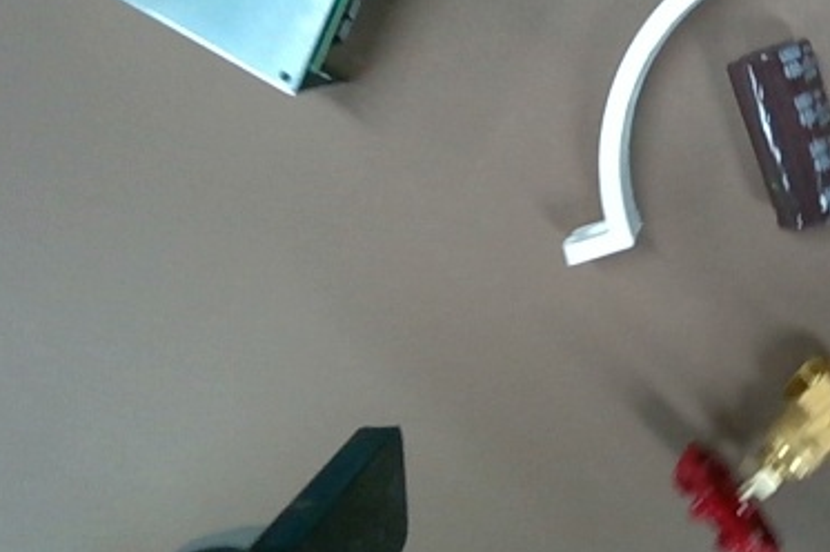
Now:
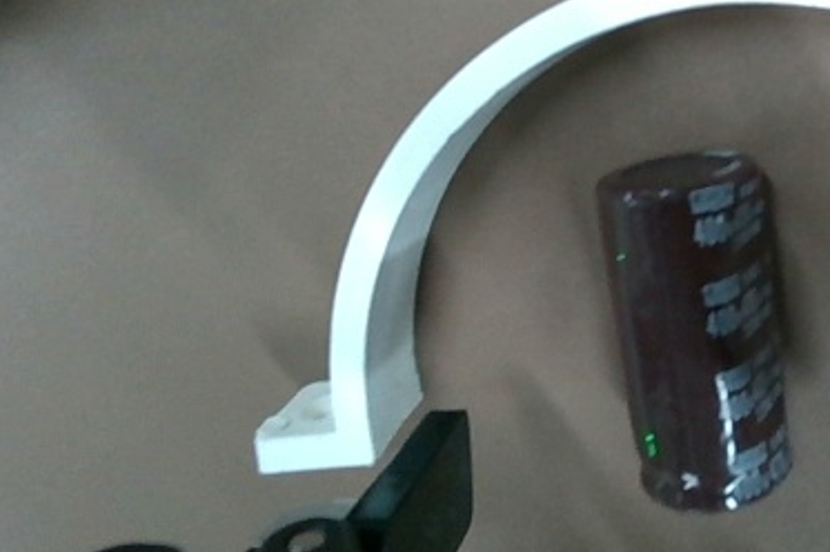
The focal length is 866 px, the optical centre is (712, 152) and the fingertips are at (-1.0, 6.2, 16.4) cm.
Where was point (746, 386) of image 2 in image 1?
[826, 151]
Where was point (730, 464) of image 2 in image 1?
[825, 193]
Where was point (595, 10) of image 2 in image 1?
out of view
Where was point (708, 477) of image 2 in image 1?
[814, 205]
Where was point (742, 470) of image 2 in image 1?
out of view
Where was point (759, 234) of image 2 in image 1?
[817, 76]
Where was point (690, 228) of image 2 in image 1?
[782, 70]
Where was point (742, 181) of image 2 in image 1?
[802, 45]
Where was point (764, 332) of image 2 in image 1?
[829, 127]
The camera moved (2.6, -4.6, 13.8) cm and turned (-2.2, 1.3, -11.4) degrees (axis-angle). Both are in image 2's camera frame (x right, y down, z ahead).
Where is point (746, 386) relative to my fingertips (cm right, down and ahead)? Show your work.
Match in image 1: (826, 151)
Lens distortion: small
With the camera's turn undone = (826, 151) rotated by (2.2, -1.3, 11.4) degrees = (807, 139)
Disparity in y = 139 − 386 = -247 px
Pixels from centre = 139 − 152 = -13 px
Depth = (focal length × move down − pixels from centre × move ahead) / disparity = (866 × (-4.6) − (-13) × 13.8) / (-247) = (-3983.6 − (-179.4)) / (-247) = -3804.2 / (-247) = 15.4 cm
Right of the camera = (x − centre x) × depth / focal length = (746 − 712) × 15.4 / 866 = 0.6 cm
Down from the camera = (y − centre y) × depth / focal length = (386 − 152) × 15.4 / 866 = 4.2 cm
Offset = (right, down, depth) − fingertips = (0.6, 4.2, 15.4) − (-1.0, 6.2, 16.4) = (1.6, -2.0, -1.0) cm
Between the fingers? no
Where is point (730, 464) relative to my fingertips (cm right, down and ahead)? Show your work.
Match in image 1: (825, 193)
Lens distortion: small
With the camera's turn undone = (825, 193) rotated by (2.2, -1.3, 11.4) degrees = (798, 179)
Disparity in y = 179 − 464 = -285 px
Pixels from centre = 179 − 152 = 27 px
Depth = (focal length × move down − pixels from centre × move ahead) / disparity = (866 × (-4.6) − 27 × 13.8) / (-285) = (-3983.6 − 372.6) / (-285) = -4356.2 / (-285) = 15.3 cm
Right of the camera = (x − centre x) × depth / focal length = (730 − 712) × 15.3 / 866 = 0.3 cm
Down from the camera = (y − centre y) × depth / focal length = (464 − 152) × 15.3 / 866 = 5.5 cm
Offset = (right, down, depth) − fingertips = (0.3, 5.5, 15.3) − (-1.0, 6.2, 16.4) = (1.3, -0.7, -1.1) cm
Between the fingers? yes
